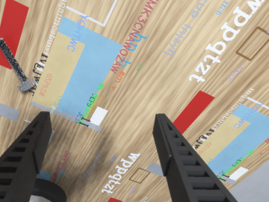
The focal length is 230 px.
What's the straight distance from the spot at (93,170) over to the bolt @ (12,61), in m?
Answer: 0.189 meters
What's the straight distance from the spot at (49,163) over to the spot at (81,86), in m?
Answer: 0.135 meters
What's the straight distance from the spot at (237,56) over to the spot at (194,41), in m?
Answer: 0.048 meters
What's the straight distance from the spot at (94,51) over to the spot at (197,5), in m?
Answer: 0.105 meters
what depth is the bolt @ (12,61) at
[m]
Answer: 0.218 meters
I want the one farther from the camera, the spot at (197,5) or the spot at (93,170).
Answer: the spot at (93,170)
Taking the spot at (94,51) as the closer one, how much farther is the spot at (49,163), in m?
Answer: 0.080 meters
Let me know the depth of the spot at (194,41). [m]
Answer: 0.239 meters
